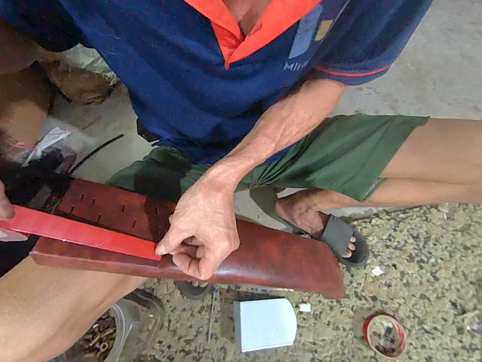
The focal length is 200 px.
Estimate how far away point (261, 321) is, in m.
0.460
